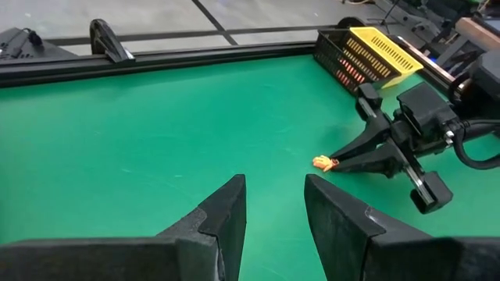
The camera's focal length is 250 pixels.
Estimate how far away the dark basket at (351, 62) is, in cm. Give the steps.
Actual span ~ 15.6 cm
Edges: (319, 32), (380, 88)
Span in pixels = sqrt((380 - 319)**2 + (88 - 32)**2) = 83 px
Distance from the camera = focal length * actual span / span in pixels = 250 * 15.6 / 83 = 47.0 cm
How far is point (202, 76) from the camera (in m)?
0.363
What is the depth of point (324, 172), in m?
0.327
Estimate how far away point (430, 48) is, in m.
2.145
